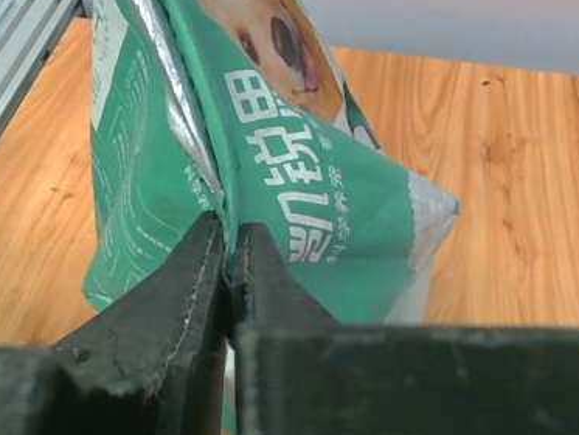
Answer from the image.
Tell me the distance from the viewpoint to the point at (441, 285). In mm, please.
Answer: 494 mm.
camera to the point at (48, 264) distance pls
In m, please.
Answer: 0.506 m.
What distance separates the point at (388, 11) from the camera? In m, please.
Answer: 0.632 m.
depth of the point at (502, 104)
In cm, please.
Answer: 59.0 cm.
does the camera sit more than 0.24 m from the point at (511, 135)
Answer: Yes.
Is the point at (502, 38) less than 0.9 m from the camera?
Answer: Yes.
